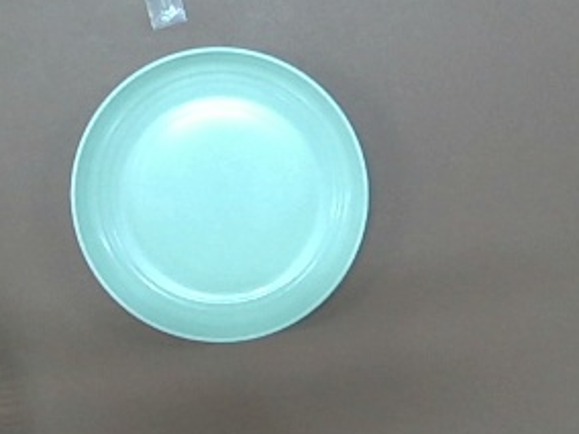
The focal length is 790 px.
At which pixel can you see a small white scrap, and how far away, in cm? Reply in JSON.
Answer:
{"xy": [164, 5], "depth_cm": 53.6}

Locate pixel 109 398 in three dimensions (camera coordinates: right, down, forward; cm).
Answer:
(-13.0, 13.0, 56.1)

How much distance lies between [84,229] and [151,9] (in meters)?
0.156

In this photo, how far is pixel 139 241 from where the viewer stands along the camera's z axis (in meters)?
0.543

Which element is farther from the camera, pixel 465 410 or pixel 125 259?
pixel 465 410

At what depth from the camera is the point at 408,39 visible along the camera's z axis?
21.46 inches

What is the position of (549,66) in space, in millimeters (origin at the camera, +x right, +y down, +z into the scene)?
(179, -104, 551)

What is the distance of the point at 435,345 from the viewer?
567 millimetres

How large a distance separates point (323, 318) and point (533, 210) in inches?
6.54

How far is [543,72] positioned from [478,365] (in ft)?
0.693

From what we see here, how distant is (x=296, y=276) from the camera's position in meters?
0.546

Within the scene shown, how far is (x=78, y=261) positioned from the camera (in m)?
0.551

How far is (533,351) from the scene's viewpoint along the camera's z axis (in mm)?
571

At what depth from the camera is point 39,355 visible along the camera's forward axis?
1.825 ft

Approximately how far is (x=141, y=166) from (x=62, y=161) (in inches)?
2.23

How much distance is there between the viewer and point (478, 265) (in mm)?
563

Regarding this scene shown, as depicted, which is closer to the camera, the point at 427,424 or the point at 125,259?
the point at 125,259
